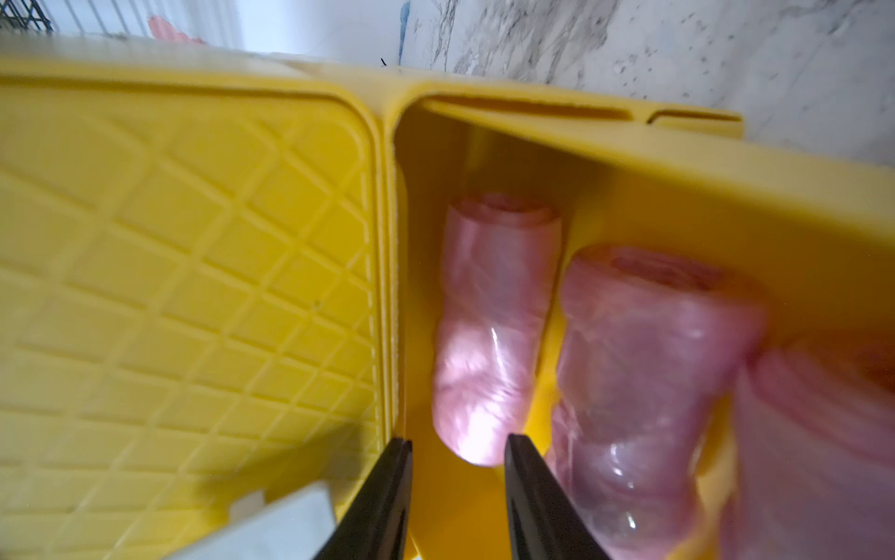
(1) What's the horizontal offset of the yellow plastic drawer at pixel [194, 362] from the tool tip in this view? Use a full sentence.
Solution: The side-to-side move that centers the gripper on the yellow plastic drawer at pixel [194, 362] is 4.5 centimetres to the left.
